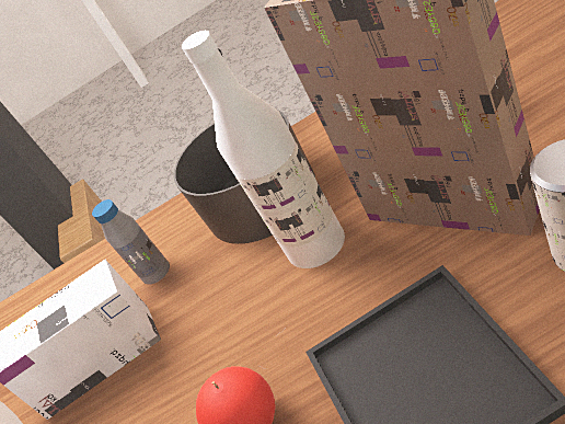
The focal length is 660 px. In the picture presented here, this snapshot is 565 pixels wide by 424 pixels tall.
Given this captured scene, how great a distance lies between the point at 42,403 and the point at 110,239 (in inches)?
8.28

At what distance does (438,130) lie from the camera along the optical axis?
0.63m

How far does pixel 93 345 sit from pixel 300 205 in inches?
11.58

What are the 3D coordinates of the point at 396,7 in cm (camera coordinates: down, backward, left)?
(-17.0, -54.9, -9.5)

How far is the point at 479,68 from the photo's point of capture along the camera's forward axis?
21.90 inches

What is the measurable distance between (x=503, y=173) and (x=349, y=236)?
0.717 feet

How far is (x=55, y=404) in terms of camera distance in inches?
31.18

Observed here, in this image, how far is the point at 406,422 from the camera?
1.957 feet

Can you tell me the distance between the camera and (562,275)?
637 mm

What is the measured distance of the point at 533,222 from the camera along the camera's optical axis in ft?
2.27

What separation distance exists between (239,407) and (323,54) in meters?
0.34

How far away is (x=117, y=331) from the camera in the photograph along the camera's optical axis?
0.78 metres

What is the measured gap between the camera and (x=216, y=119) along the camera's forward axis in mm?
677

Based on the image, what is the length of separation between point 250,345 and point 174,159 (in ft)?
7.26

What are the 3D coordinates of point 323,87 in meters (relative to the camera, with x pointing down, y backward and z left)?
(-0.125, -0.664, -0.041)

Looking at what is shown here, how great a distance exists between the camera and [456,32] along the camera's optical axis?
540 millimetres

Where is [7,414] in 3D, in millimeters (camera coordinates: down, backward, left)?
(197, -645, 268)
